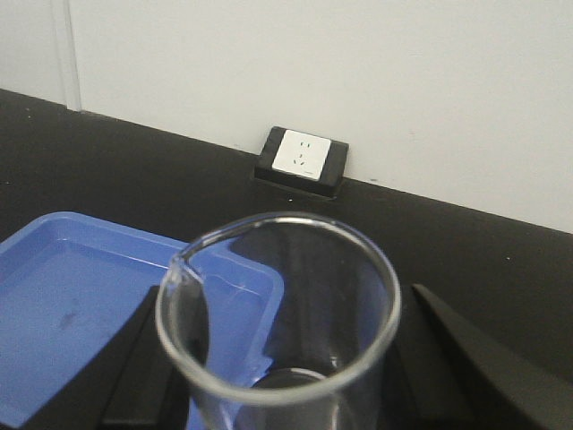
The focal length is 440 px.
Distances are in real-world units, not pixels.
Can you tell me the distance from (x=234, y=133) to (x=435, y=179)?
15.18 inches

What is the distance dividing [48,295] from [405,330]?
49.8 cm

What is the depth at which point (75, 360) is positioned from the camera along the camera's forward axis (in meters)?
0.429

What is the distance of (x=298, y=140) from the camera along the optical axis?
0.796 metres

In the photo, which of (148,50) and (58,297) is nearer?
(58,297)

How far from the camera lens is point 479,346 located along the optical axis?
8.3 cm

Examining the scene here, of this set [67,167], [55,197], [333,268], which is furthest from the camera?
[67,167]

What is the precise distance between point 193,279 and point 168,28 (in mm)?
790

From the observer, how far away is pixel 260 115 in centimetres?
82.9

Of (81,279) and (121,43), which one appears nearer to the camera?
(81,279)

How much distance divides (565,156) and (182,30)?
678 millimetres

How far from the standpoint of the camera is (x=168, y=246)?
0.547 meters

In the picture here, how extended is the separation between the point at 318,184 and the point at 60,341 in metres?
0.453

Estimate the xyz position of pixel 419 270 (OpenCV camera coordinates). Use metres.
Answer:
(0.187, 0.098, 0.621)

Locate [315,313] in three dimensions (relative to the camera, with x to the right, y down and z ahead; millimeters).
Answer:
(9, 33, 129)

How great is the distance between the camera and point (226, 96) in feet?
2.729

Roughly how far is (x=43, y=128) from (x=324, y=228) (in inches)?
34.35

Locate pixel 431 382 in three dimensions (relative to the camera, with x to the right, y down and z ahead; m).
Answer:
(0.027, 0.033, 0.081)

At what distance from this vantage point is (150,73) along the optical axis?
858 millimetres

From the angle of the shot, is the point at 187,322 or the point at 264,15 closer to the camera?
the point at 187,322

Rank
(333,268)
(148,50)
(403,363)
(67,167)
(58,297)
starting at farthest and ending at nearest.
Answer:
(148,50), (67,167), (58,297), (333,268), (403,363)

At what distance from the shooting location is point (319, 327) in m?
0.128

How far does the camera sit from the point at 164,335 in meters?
0.091
